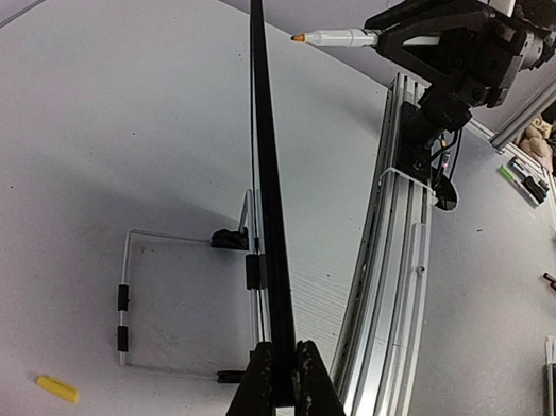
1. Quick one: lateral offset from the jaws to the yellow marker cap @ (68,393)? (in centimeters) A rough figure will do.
21 cm to the left
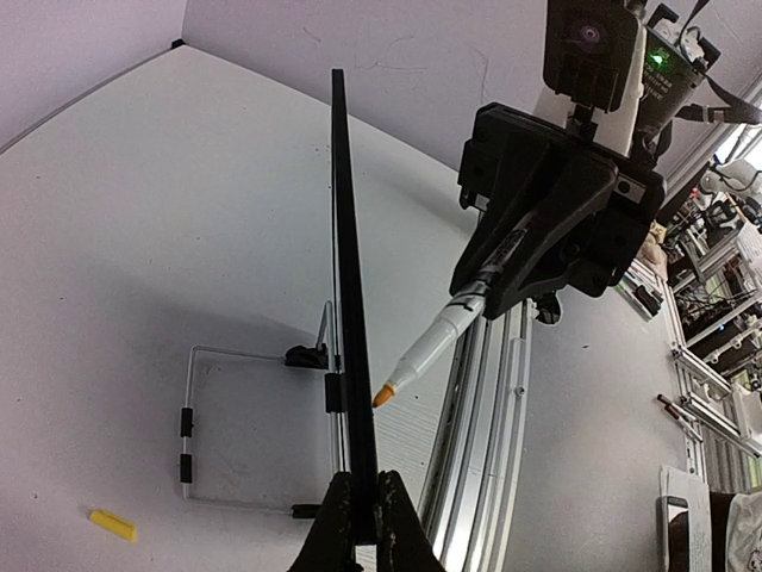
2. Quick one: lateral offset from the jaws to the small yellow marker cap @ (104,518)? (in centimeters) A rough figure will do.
23 cm to the left
